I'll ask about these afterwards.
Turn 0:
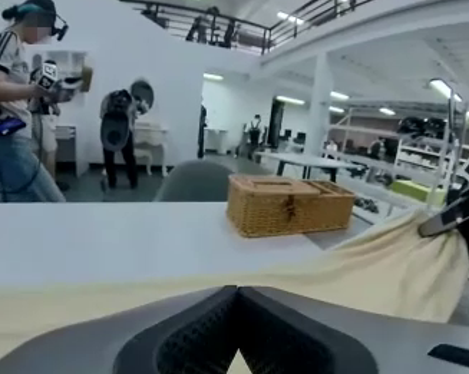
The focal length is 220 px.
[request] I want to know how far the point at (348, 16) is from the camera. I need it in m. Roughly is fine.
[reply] About 2.4 meters from the camera.
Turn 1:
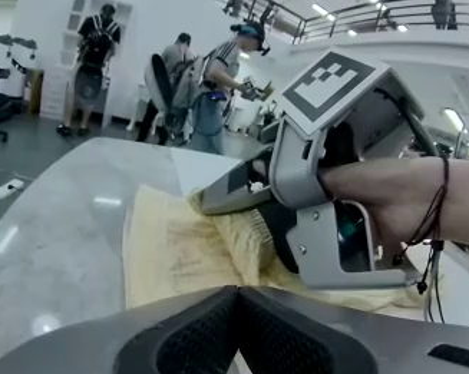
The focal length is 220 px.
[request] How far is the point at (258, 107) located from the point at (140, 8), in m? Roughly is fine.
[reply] Looks like 4.6 meters.
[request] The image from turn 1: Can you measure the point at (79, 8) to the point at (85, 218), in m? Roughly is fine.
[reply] Best guess: 4.0 meters.
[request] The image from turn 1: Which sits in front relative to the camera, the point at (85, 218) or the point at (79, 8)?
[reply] The point at (85, 218) is closer to the camera.
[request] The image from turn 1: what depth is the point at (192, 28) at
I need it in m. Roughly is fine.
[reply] Its depth is about 3.0 meters.
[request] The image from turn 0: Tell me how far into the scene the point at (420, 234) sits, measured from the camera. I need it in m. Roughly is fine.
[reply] About 0.3 meters.
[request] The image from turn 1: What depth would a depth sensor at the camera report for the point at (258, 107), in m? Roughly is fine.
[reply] Approximately 6.6 meters.
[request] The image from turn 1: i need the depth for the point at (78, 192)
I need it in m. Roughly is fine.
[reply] The depth is 0.3 meters.
